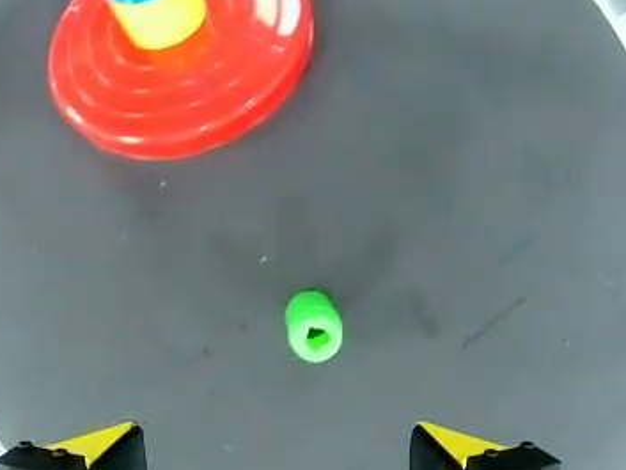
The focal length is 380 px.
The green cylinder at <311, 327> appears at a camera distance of 16.4 centimeters.
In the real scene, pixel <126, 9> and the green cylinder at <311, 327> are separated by 18.1 centimeters, point to point.
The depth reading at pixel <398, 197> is 21.8 centimeters.
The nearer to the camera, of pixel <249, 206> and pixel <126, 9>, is pixel <126, 9>.
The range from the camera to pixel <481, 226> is 22.0 centimeters.
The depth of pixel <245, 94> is 19.7 centimeters.
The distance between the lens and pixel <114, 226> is 20.9 centimeters.
